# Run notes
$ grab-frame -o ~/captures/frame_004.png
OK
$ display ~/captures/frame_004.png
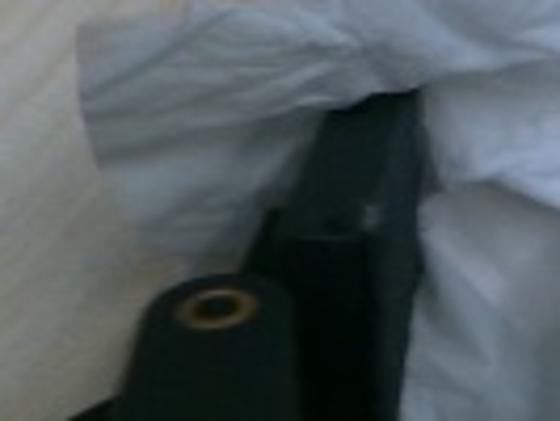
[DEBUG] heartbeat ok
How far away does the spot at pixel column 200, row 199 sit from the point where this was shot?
Maybe 9 centimetres.
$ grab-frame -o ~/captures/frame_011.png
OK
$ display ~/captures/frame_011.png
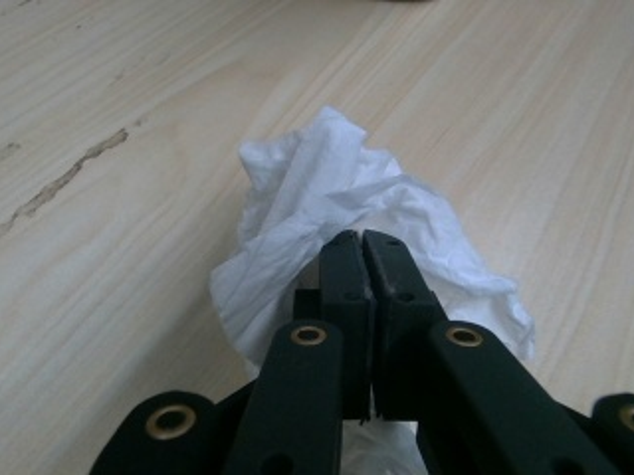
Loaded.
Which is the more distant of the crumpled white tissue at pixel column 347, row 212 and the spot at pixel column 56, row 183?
The spot at pixel column 56, row 183 lies farther out.
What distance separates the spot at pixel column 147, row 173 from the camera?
The spot at pixel column 147, row 173 sits about 16 centimetres away.
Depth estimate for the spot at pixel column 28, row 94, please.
17 centimetres.
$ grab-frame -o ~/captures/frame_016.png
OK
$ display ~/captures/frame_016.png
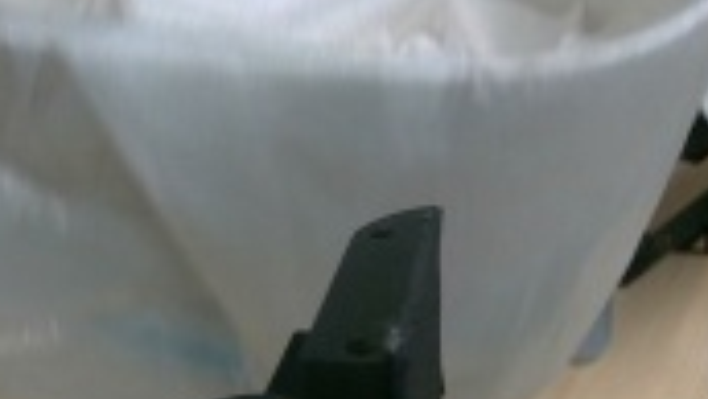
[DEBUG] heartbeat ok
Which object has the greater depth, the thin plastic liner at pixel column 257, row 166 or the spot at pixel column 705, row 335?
The spot at pixel column 705, row 335 is farther.
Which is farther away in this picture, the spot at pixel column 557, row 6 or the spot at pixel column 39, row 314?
The spot at pixel column 557, row 6 is more distant.
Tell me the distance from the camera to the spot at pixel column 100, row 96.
About 15 centimetres.
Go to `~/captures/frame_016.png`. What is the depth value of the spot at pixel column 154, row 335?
Somewhere near 22 centimetres.
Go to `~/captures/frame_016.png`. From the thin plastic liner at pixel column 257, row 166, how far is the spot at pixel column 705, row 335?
It comes to 29 centimetres.
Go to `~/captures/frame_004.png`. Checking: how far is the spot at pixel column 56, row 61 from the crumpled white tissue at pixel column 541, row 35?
Around 6 centimetres.
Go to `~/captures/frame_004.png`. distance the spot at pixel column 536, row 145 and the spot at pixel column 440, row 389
Best guess: 3 centimetres.
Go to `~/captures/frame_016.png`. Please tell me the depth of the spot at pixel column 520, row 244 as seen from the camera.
17 centimetres, roughly.
